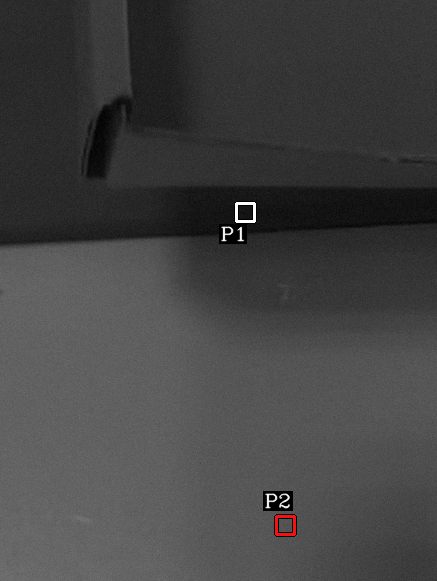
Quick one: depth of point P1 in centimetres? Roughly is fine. 28 centimeters.
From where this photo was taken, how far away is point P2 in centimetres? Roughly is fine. 24 centimeters.
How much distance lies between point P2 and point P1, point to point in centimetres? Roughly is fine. 11 centimeters.
